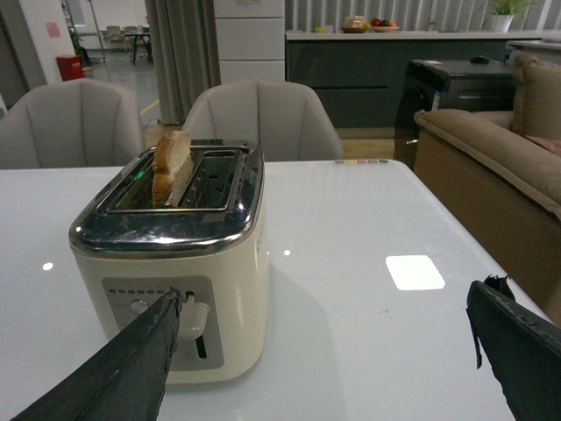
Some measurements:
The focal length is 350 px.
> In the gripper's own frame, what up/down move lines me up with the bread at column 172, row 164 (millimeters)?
down: 57mm
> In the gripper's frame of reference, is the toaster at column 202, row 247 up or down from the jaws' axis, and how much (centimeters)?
down: 7.6cm
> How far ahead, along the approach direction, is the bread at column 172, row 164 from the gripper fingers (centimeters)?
24.0cm
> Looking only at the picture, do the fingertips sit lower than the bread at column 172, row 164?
yes
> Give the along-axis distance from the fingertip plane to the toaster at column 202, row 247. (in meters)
0.128m
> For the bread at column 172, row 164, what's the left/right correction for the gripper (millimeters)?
left: 115mm
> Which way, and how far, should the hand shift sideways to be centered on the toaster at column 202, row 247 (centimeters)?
left: 6.5cm
